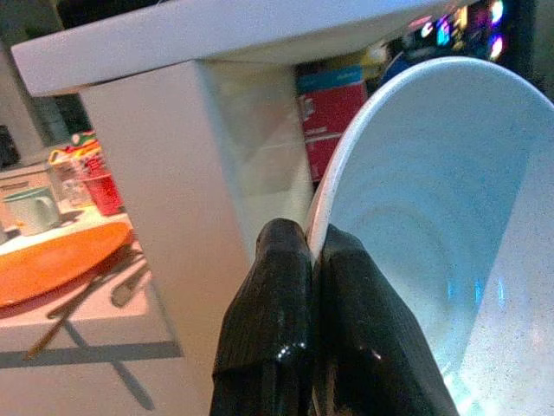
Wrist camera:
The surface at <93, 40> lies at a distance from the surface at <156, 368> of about 32.7 cm.
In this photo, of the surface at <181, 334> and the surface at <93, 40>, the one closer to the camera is the surface at <93, 40>.
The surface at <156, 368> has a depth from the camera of 38.4 cm.
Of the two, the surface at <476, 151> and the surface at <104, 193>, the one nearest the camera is the surface at <476, 151>.
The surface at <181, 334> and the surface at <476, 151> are 30.4 cm apart.
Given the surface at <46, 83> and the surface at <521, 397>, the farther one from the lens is the surface at <46, 83>.
